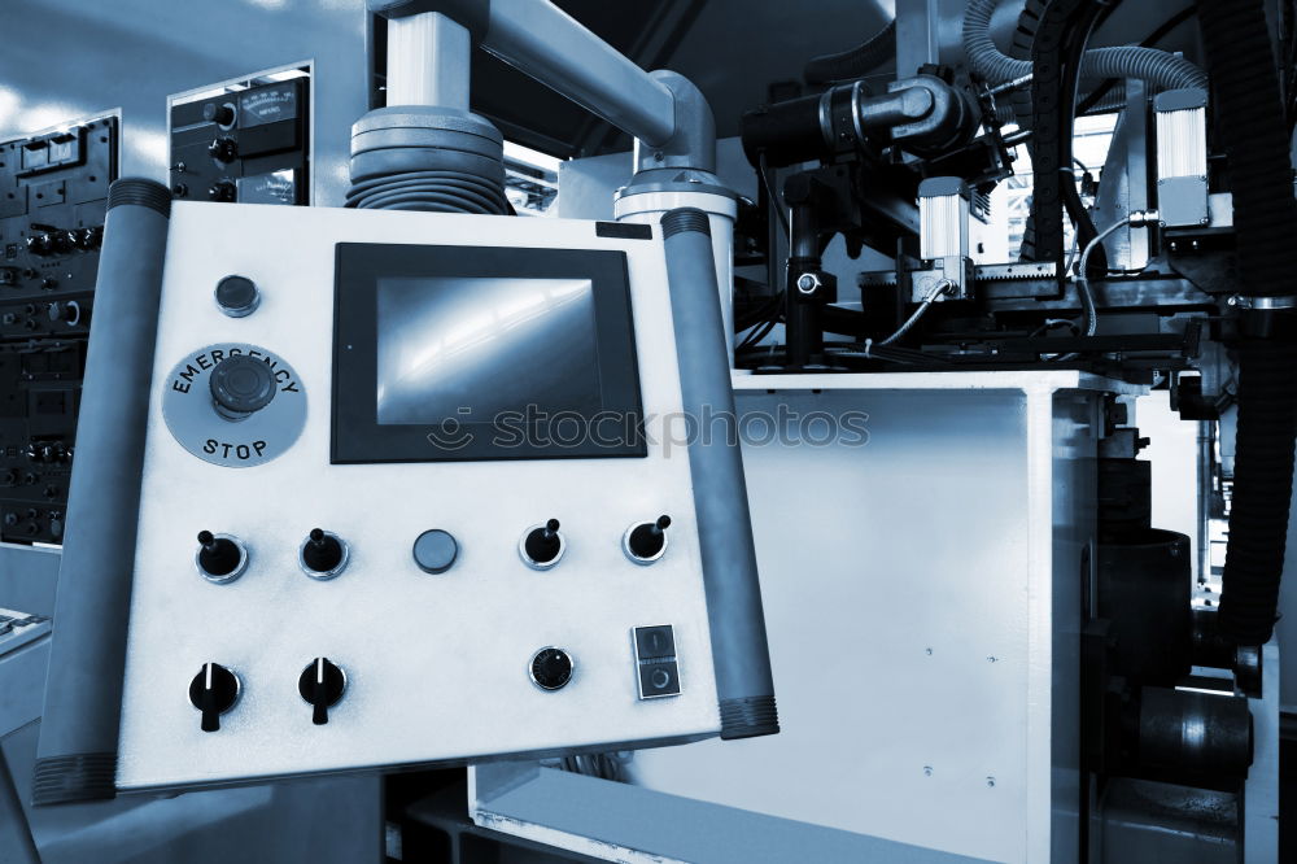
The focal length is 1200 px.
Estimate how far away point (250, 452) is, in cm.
77.1
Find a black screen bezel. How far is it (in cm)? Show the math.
Position in the image: (480, 435)
Opposite edges: (335, 354), (636, 354)
Size in pixels = 636 - 335 = 301 px
Physical size ~ 20.7 cm
Depth = focal length * physical size / size in pixels = 1200 * 20.7 / 301 = 82.5 cm
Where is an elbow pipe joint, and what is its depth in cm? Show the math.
Position in the image: (684, 132)
Opposite edges: (677, 168), (686, 78)
Size in pixels = sqrt((686 - 677)**2 + (168 - 78)**2) = 90 px
Physical size ~ 9.1 cm
Depth = focal length * physical size / size in pixels = 1200 * 9.1 / 90 = 121.3 cm
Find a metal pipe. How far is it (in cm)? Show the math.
Position in the image: (105, 505)
Opposite edges: (69, 801), (136, 178)
Size in pixels = sqrt((136 - 69)**2 + (801 - 178)**2) = 627 px
Physical size ~ 37.7 cm
Depth = focal length * physical size / size in pixels = 1200 * 37.7 / 627 = 72.2 cm
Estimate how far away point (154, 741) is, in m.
0.70
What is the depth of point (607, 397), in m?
0.84
